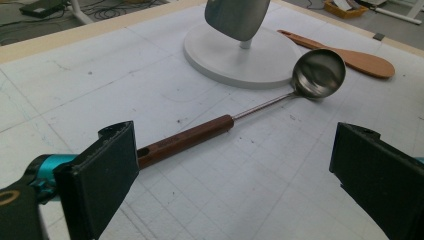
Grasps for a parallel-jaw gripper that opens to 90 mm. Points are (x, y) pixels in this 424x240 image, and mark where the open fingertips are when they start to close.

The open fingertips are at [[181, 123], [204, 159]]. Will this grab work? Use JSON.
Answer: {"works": true}

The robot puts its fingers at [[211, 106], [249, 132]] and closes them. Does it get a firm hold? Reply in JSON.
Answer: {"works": false, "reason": "slips"}

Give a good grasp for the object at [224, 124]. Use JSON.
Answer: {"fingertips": [[181, 129], [198, 154]]}

